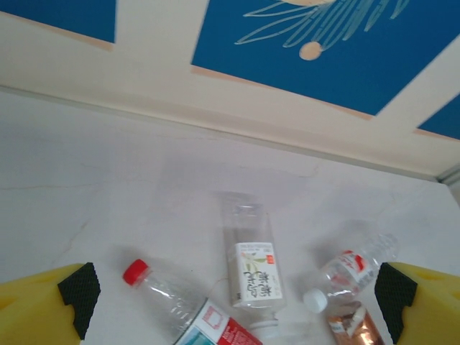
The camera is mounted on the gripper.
### Moving sideways at a steady speed, the white bottle cap at x=315, y=298 would exit the picture slowest by heading which way, left or right?
left

### Of the two upright gridlines in a rule-of-thirds overlay, which one, right or left, is closer to the white bottle cap at x=315, y=298?
right

### If you stood in front of the camera looking at it, would the red cap at x=138, y=267 be on your right?
yes

